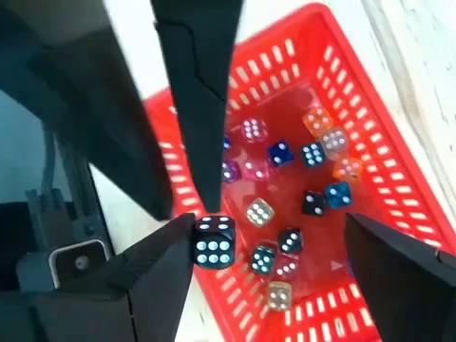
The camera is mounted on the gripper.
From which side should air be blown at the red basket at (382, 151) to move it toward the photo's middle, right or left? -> Right
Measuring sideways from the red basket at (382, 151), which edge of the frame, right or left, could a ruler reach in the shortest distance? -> Right
